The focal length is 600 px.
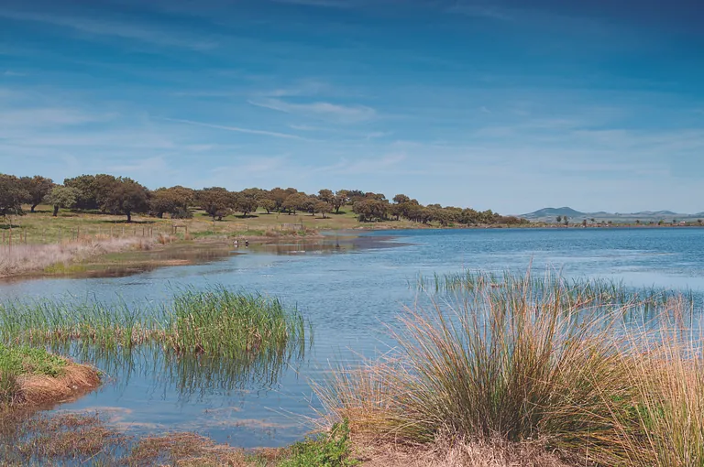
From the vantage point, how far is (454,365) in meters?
7.31

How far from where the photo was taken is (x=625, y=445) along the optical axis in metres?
6.55

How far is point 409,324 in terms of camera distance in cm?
814

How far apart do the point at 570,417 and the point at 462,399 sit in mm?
1266

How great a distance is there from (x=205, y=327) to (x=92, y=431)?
652 centimetres

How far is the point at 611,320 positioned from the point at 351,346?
10445mm

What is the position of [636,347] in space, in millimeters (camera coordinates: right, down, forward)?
(3400, 1363, 7199)

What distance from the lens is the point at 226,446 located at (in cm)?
911

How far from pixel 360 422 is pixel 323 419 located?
5.55 ft

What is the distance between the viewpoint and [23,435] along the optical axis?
29.5 feet

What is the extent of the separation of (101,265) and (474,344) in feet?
135

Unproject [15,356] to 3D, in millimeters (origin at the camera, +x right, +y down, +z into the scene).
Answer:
(-6148, 2250, 11000)

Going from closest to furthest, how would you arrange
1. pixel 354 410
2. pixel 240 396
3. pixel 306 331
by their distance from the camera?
pixel 354 410
pixel 240 396
pixel 306 331

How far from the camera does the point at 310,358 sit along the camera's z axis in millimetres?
15773

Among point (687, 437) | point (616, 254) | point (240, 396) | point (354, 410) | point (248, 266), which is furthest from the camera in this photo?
point (616, 254)

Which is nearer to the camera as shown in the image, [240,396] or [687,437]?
[687,437]

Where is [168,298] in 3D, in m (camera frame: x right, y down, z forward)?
(-7.91, 2.82, 25.94)

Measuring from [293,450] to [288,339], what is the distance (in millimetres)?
9551

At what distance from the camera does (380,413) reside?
793cm

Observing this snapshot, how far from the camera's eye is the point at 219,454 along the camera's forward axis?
858 centimetres

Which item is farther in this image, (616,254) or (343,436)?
(616,254)

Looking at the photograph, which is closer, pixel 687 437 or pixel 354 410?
pixel 687 437

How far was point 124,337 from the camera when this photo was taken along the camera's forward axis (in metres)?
16.5
